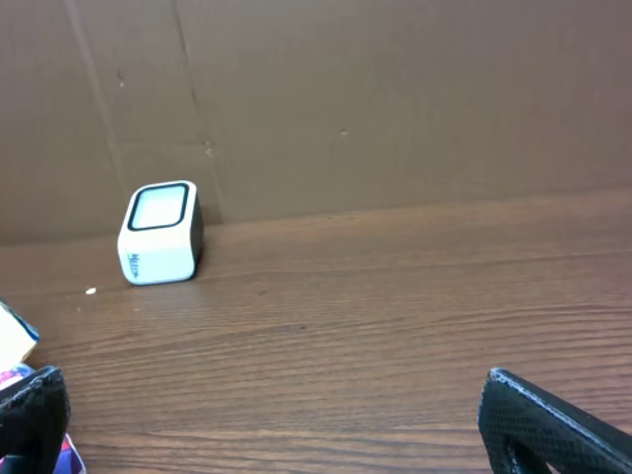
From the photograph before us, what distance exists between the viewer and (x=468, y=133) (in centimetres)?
59.1

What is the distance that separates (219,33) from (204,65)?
4.4 centimetres

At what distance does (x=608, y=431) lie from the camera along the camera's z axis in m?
0.070

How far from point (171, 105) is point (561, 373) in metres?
0.536

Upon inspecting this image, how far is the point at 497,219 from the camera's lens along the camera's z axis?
0.568 m

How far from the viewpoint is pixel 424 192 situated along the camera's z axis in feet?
2.061

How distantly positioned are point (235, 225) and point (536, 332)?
416 mm

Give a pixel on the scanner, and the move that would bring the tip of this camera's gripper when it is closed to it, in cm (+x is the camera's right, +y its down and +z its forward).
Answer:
(159,233), offset (-17.4, -3.8, 39.4)

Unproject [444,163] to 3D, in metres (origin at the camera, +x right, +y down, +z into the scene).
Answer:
(0.175, -0.101, 0.610)

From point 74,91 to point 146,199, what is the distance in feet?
0.673

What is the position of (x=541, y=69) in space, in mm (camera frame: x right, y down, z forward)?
(277, -207, 555)

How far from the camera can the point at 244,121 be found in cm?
58.8

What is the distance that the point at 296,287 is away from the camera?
1.540ft

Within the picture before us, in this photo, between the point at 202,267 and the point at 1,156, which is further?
the point at 1,156

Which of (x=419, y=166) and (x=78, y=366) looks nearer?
(x=78, y=366)

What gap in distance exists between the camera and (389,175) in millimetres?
618

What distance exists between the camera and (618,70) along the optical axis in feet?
1.817

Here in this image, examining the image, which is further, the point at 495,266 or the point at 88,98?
the point at 88,98
